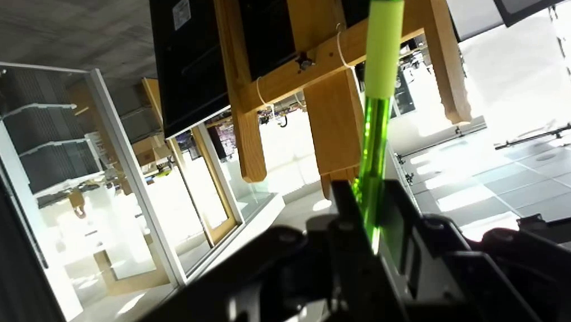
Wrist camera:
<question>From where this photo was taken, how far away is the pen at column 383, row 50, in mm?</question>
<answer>About 143 mm from the camera.</answer>
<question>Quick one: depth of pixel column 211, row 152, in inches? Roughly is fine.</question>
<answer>The depth is 259 in.</answer>
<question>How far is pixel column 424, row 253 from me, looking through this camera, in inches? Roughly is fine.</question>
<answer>The camera is 5 in from pixel column 424, row 253.</answer>
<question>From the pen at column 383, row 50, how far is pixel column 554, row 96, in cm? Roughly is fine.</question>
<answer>Around 353 cm, point to point.</answer>
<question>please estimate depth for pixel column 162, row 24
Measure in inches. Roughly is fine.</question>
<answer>Somewhere near 54 in.</answer>
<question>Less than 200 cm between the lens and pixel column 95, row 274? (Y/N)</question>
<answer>N</answer>
